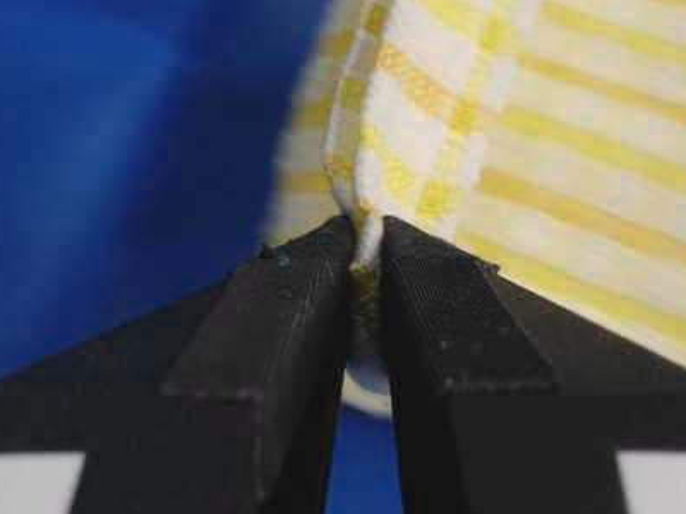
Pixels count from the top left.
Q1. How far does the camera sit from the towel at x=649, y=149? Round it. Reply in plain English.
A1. 0.20 m from the camera.

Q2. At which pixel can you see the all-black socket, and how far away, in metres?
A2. This image doesn't seem to have an all-black socket in it.

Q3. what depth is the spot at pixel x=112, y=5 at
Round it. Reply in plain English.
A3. Looks like 0.22 m.

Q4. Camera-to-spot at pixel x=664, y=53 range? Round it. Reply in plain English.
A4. The spot at pixel x=664, y=53 sits about 0.21 m away.

